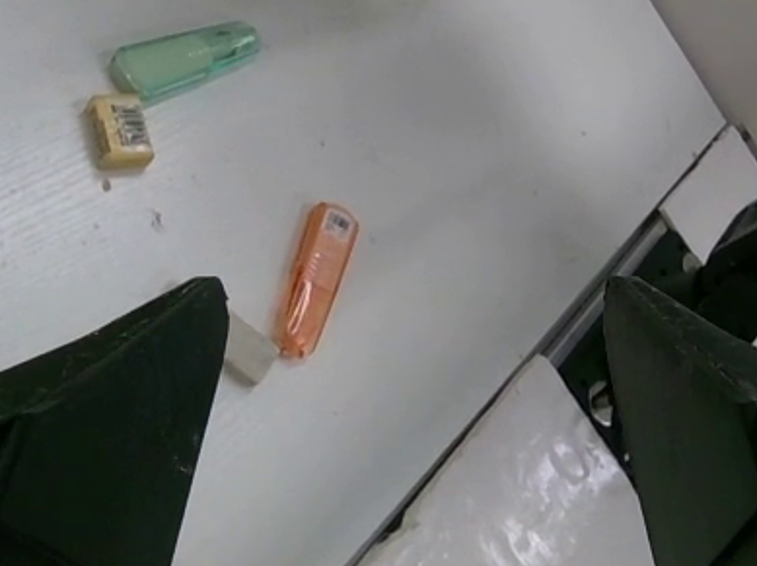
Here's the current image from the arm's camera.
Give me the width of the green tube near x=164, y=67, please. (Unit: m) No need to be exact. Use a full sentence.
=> For the green tube near x=164, y=67, the width is 0.03 meters.
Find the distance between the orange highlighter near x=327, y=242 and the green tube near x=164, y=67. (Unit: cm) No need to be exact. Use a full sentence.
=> Measured in 3D, the distance from the orange highlighter near x=327, y=242 to the green tube near x=164, y=67 is 12 centimeters.
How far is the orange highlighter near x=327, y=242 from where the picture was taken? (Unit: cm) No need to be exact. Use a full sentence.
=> In this image, the depth of the orange highlighter near x=327, y=242 is roughly 39 centimeters.
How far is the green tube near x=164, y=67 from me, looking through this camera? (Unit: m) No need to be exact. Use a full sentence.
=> The depth of the green tube near x=164, y=67 is 0.37 meters.
